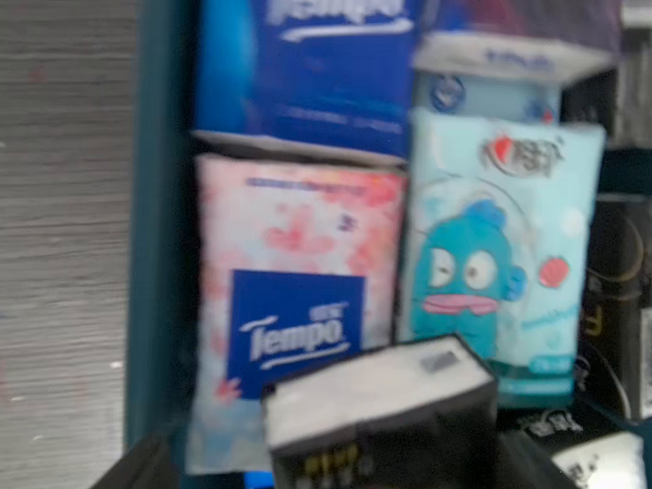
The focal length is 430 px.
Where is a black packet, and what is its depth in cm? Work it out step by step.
Position in the image: (628, 314)
Edge pixels: (622, 417), (633, 195)
Size in pixels = sqrt((633 - 622)^2 + (417 - 195)^2) = 222 px
Actual size ≈ 6.1 cm
Distance from the camera = focal length * actual size / size in pixels = 430 * 6.1 / 222 = 11.8 cm
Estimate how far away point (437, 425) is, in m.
0.080
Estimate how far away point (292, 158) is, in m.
0.100
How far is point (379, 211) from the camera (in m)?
0.101
